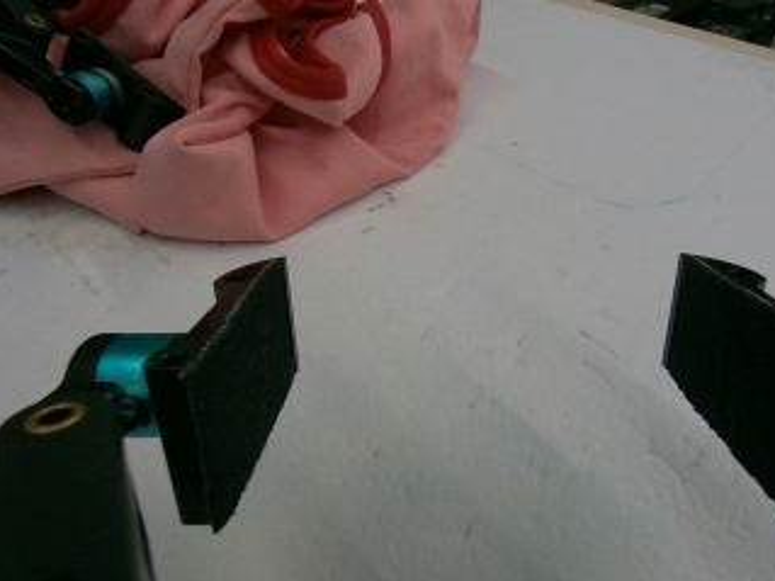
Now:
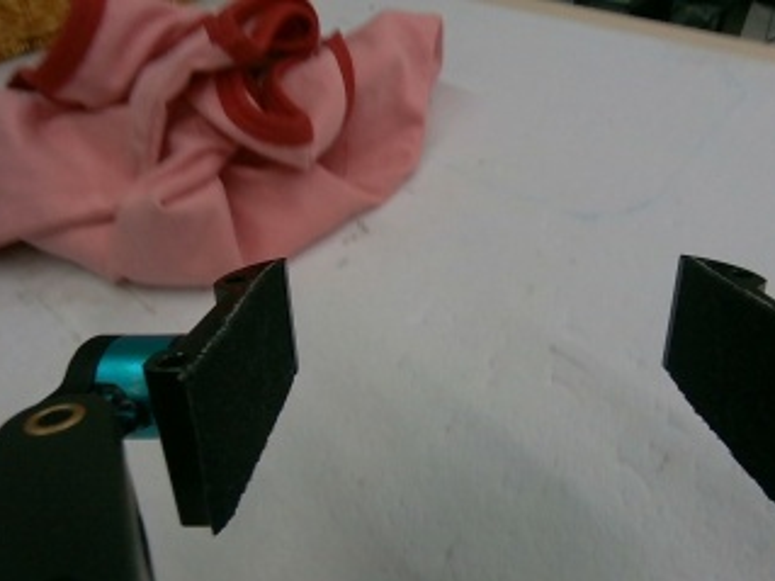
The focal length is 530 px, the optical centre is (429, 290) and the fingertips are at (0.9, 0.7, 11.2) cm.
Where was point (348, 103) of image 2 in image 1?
[383, 68]
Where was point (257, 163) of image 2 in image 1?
[287, 124]
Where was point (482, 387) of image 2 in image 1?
[508, 365]
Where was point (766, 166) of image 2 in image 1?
out of view
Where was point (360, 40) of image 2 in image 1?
[398, 6]
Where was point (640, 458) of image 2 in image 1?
[673, 449]
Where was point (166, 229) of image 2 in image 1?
[189, 180]
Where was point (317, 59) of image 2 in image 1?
[353, 21]
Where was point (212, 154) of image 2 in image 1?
[242, 108]
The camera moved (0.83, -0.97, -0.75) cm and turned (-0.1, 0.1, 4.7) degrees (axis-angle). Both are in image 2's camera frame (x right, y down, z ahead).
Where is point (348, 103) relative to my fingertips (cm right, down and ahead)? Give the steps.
Same point in image 1: (383, 68)
Lens distortion: small
With the camera's turn undone = (383, 68) rotated by (0.1, -0.1, -4.7) degrees = (364, 71)
Shift in y = 71 - 103 = -32 px
Pixels from centre = 71 - 290 = -219 px
Depth = (focal length * move down - pixels from centre * move ahead) / shift = (530 * (-0.97) - (-219) * (-0.75)) / (-32) = (-514.1 - 164.25) / (-32) = -678.35 / (-32) = 21.2 cm
Right of the camera = (x - centre x) * depth / focal length = (348 - 429) * 21.2 / 530 = -3.2 cm
Down from the camera = (y - centre y) * depth / focal length = (103 - 290) * 21.2 / 530 = -7.5 cm
Offset = (right, down, depth) - fingertips = (-3.2, -7.5, 21.2) - (0.9, 0.7, 11.2) = (-4.1, -8.2, 10.0) cm
Would the fingertips close on that exact spot? no
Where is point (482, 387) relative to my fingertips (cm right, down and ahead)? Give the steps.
Same point in image 1: (508, 365)
Lens distortion: small
With the camera's turn undone = (508, 365) rotated by (0.1, -0.1, -4.7) degrees = (513, 357)
Shift in x = 513 - 482 = 31 px
Pixels from centre = 513 - 429 = 84 px
Depth = (focal length * move right - pixels from centre * move ahead) / shift = (530 * 0.83 - 84 * (-0.75)) / 31 = (439.9 - (-63)) / 31 = 502.9 / 31 = 16.2 cm
Right of the camera = (x - centre x) * depth / focal length = (482 - 429) * 16.2 / 530 = 1.6 cm
Down from the camera = (y - centre y) * depth / focal length = (387 - 290) * 16.2 / 530 = 3.0 cm
Offset = (right, down, depth) - fingertips = (1.6, 3.0, 16.2) - (0.9, 0.7, 11.2) = (0.7, 2.3, 5.0) cm
Would the fingertips close on that exact spot? no
